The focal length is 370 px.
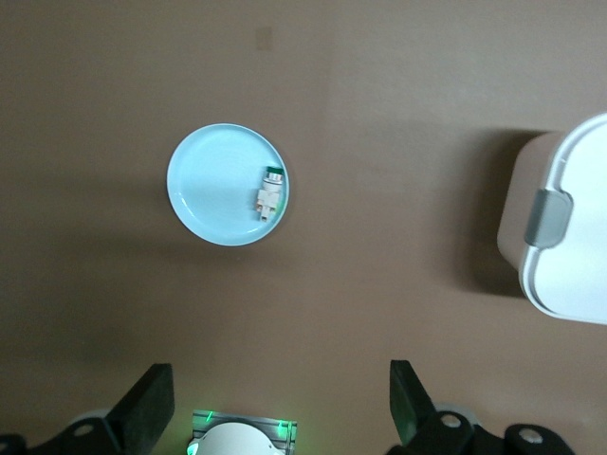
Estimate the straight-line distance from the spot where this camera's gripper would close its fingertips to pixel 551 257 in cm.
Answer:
38.2

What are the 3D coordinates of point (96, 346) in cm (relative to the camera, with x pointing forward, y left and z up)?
(66.1, 38.2, -20.9)

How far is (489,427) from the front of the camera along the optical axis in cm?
65.8

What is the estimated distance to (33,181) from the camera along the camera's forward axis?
0.584 m

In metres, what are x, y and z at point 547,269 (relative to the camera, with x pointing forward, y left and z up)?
(0.417, -0.276, -0.044)

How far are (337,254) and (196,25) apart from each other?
1.285ft

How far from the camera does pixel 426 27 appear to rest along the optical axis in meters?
0.495

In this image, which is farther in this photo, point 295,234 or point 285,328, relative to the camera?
point 285,328

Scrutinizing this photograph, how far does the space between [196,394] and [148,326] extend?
15.8cm

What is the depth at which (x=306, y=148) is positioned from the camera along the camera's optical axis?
1.795ft

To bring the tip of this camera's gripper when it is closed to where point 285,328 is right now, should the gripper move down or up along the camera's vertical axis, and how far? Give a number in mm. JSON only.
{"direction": "down", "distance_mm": 104}

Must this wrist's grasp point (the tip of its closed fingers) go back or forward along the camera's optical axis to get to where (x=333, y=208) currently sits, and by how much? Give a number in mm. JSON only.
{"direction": "forward", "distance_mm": 404}

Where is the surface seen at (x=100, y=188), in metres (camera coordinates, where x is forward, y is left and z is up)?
(0.581, 0.329, 0.069)

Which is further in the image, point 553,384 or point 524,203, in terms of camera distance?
point 553,384

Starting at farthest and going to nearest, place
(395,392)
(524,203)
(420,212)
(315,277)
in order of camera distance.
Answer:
(315,277) > (420,212) > (524,203) > (395,392)

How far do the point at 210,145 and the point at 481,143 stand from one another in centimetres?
39.9

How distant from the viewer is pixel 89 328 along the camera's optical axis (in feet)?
2.137

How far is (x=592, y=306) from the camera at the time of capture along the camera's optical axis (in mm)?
426

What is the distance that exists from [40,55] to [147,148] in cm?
19.7

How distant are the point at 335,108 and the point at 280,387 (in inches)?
19.13

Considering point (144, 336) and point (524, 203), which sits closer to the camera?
point (524, 203)

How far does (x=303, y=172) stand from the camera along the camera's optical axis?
0.557m

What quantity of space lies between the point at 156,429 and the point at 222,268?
0.480 metres

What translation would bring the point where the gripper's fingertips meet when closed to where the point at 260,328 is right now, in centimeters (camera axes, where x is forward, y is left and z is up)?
(46.8, 6.9, -10.5)

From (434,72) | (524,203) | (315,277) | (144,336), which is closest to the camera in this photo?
(524,203)

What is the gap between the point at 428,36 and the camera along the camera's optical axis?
498mm

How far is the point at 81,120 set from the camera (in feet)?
1.819
